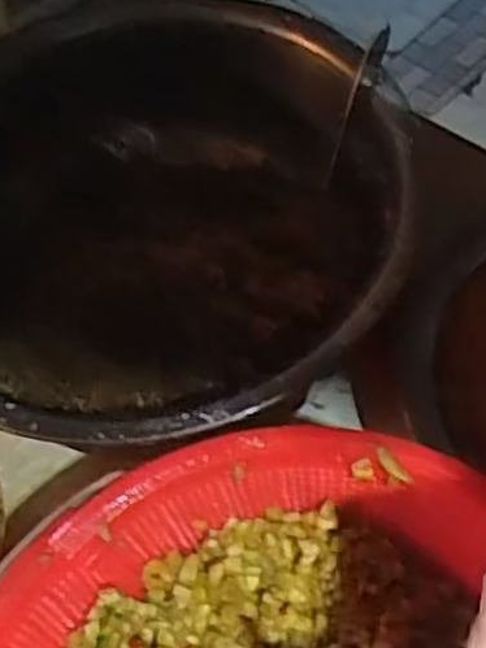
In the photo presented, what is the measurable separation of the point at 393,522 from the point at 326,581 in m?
0.049

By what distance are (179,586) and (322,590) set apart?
0.079 metres

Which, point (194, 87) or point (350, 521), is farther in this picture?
point (194, 87)

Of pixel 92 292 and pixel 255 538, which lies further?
pixel 92 292

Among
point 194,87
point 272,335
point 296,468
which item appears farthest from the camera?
point 194,87

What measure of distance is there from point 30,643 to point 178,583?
82 millimetres

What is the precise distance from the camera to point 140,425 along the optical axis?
47.3cm

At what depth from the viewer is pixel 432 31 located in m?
1.861

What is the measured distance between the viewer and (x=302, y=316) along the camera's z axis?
1.793 ft

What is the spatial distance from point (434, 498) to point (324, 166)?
1.010ft

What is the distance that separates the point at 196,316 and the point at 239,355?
0.041m

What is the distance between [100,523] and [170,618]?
0.073 meters

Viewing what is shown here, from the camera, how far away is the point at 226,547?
0.482 m

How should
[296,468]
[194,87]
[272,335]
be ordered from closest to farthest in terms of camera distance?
[296,468] < [272,335] < [194,87]

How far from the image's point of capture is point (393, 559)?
47.8 cm

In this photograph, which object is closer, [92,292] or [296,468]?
[296,468]

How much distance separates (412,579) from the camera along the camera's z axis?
476mm

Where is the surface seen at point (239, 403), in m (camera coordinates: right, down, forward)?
(-0.002, 0.043, 0.475)

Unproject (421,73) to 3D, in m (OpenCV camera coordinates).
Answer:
(0.359, -0.497, 1.811)

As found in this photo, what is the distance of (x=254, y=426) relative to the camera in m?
0.469

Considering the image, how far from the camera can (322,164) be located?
66.8cm

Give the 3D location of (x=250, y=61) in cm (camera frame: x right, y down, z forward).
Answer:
(0.6, -18.7, 66.0)

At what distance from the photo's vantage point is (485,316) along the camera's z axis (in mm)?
572
